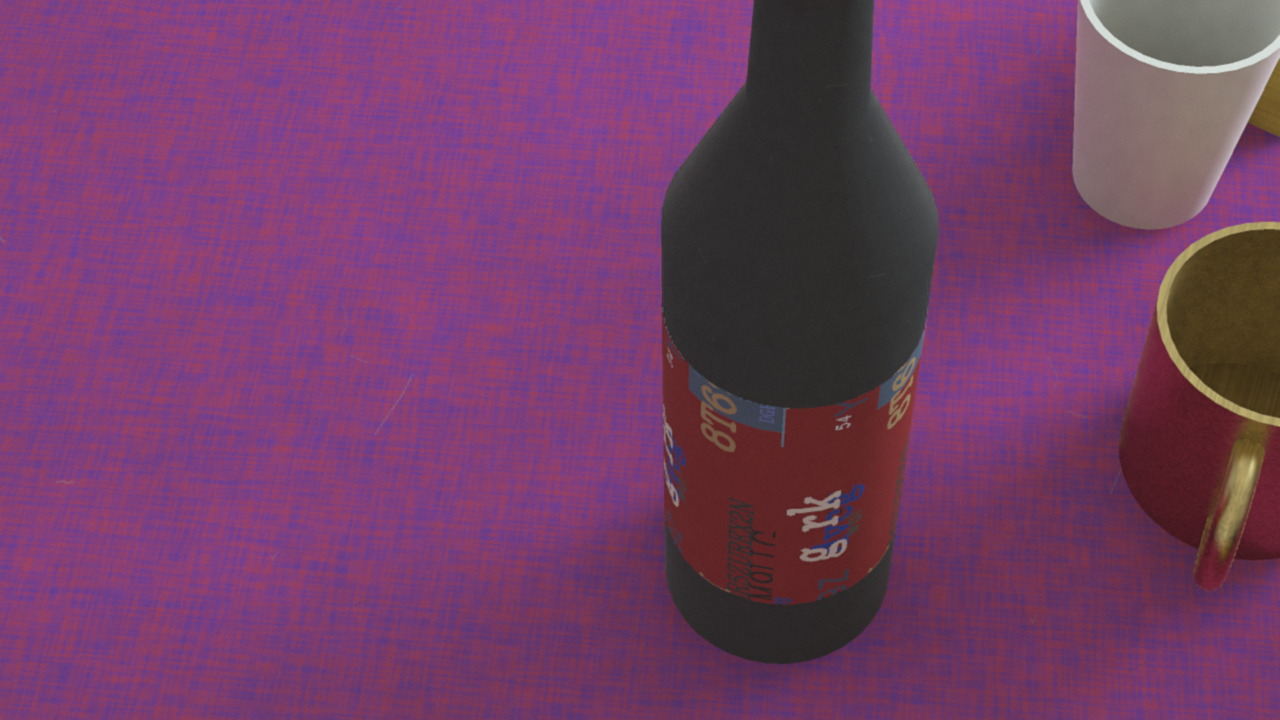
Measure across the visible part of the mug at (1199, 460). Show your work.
True span: about 11.4 cm
Opposite edges: (1199, 240), (1199, 587)
Span in pixels = 587 - 240 = 347 px
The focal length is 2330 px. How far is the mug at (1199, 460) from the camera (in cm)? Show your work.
Distance = focal length * true span / span in pixels = 2330 * 11.4 / 347 = 76.5 cm
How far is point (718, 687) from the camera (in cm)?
76.2
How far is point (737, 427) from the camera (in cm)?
65.9
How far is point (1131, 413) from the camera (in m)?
0.789
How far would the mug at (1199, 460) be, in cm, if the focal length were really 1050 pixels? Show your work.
Distance = focal length * true span / span in pixels = 1050 * 11.4 / 347 = 34.5 cm
